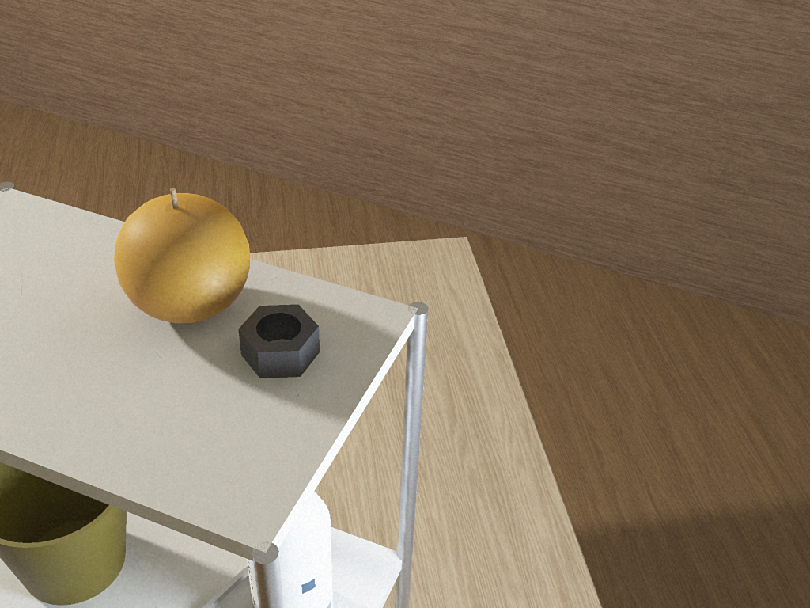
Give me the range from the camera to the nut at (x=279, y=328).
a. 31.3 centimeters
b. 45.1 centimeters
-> b. 45.1 centimeters
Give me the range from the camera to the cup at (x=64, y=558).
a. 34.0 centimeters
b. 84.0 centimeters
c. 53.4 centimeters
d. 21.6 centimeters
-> c. 53.4 centimeters
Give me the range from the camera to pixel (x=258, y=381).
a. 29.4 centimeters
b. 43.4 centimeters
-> b. 43.4 centimeters
